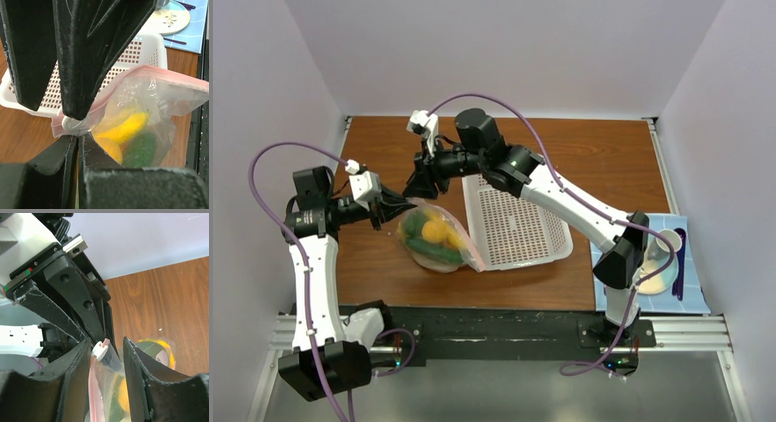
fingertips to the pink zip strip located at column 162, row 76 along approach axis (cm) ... 7.3
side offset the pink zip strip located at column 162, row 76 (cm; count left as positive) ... -8.6
